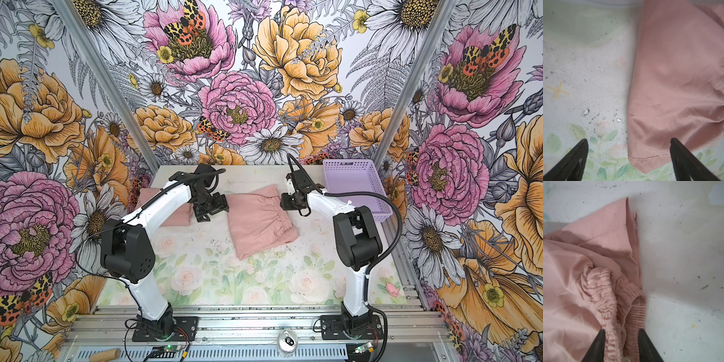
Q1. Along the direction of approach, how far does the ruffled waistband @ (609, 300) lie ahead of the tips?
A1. About 1.3 in.

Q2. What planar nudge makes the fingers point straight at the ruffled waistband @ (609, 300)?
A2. Left by 0.5 in, then up by 0.4 in.

